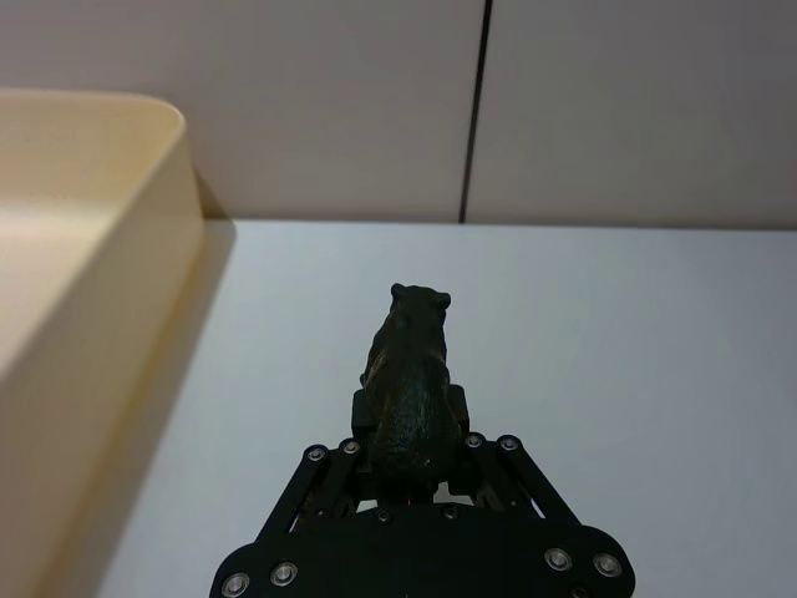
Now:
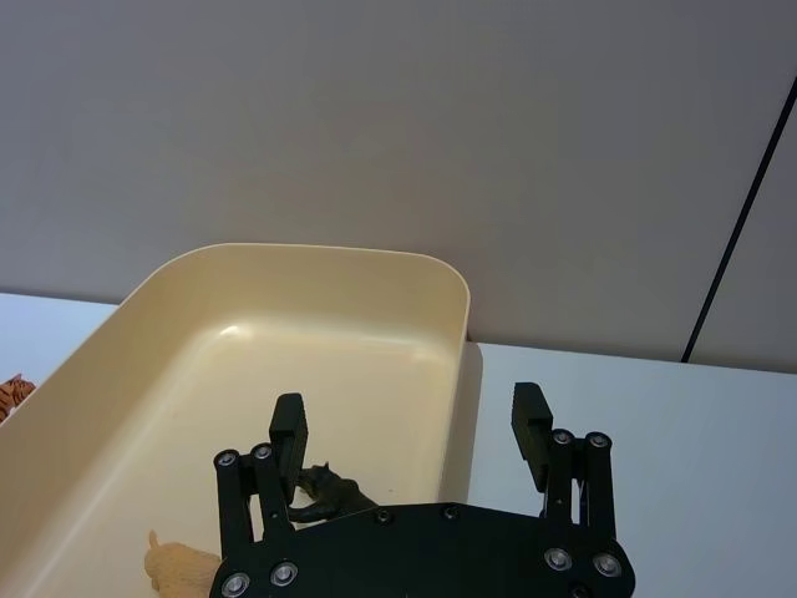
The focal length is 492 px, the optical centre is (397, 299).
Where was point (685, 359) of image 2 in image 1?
[462, 219]
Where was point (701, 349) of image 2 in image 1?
[474, 206]
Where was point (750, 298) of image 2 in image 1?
[503, 135]
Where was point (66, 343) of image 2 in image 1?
out of view
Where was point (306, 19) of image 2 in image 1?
out of view
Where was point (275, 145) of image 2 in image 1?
out of view
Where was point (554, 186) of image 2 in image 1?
out of view
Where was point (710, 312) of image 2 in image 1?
[470, 155]
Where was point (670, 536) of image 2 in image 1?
hidden
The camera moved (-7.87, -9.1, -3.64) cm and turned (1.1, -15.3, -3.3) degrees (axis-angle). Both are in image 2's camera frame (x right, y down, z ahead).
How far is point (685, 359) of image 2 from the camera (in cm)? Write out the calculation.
In image 1: (462, 219)
Lens distortion: small
With the camera's turn undone = (462, 219) rotated by (-1.1, 15.3, 3.3) degrees = (608, 231)
Parallax in y = 231 - 359 = -128 px
Pixels from centre = 231 - 299 = -68 px
Depth = (focal length * move down - pixels from centre * move ahead) / parallax = (492 * (-9.1) - (-68) * (-3.64)) / (-128) = (-4477.2 - 247.52) / (-128) = -4724.72 / (-128) = 36.9 cm
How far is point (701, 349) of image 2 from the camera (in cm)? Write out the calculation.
In image 1: (474, 206)
Lens distortion: small
With the camera's turn undone = (474, 206) rotated by (-1.1, 15.3, 3.3) degrees = (623, 217)
Parallax in y = 217 - 349 = -132 px
Pixels from centre = 217 - 299 = -82 px
Depth = (focal length * move down - pixels from centre * move ahead) / parallax = (492 * (-9.1) - (-82) * (-3.64)) / (-132) = (-4477.2 - 298.48) / (-132) = -4775.68 / (-132) = 36.2 cm
